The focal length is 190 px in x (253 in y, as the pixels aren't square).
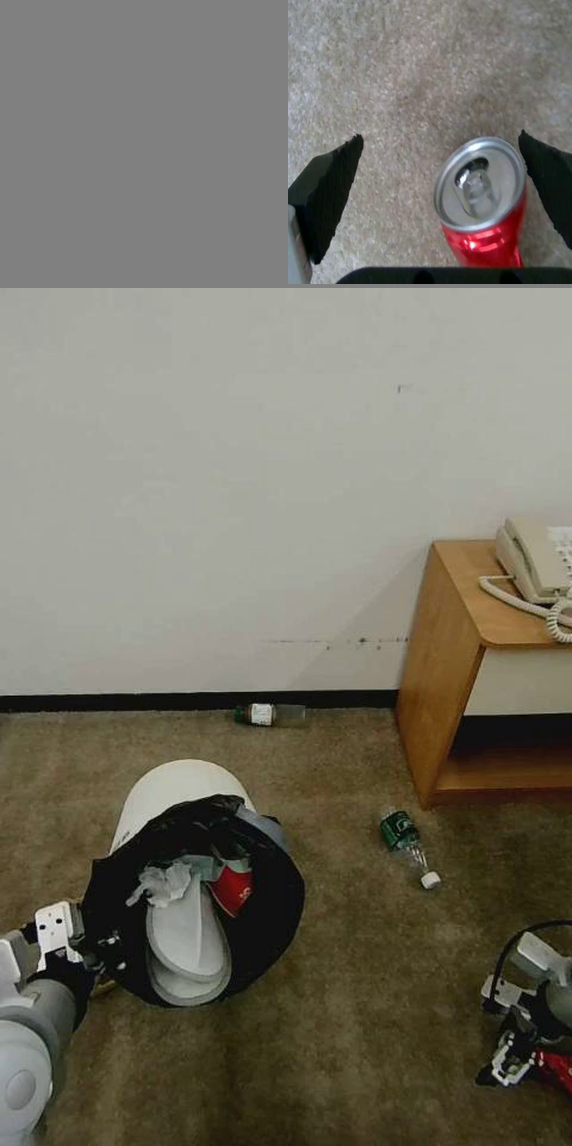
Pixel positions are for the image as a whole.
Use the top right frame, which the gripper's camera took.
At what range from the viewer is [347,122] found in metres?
0.163

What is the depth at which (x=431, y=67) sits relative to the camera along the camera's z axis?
0.138 m

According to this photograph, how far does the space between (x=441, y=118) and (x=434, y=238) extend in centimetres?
8.1

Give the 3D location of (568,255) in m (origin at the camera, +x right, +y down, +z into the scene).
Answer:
(0.103, 0.064, 0.145)

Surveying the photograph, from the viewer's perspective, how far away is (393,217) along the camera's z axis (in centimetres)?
17.4

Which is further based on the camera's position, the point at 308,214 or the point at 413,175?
the point at 413,175

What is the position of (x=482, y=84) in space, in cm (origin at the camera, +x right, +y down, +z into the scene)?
(3.6, -3.0, 13.3)

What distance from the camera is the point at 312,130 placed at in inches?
6.84

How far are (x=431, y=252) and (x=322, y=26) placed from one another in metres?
0.169

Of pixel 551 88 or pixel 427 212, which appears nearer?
pixel 551 88

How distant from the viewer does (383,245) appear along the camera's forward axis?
184 millimetres

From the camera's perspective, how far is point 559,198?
0.091 metres

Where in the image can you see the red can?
(483, 205)

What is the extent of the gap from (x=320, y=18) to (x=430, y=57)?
0.090 m

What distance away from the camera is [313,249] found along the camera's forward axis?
2.87 inches

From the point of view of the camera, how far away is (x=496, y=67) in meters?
0.128

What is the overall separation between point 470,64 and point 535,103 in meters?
0.047

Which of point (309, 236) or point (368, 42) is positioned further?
point (368, 42)
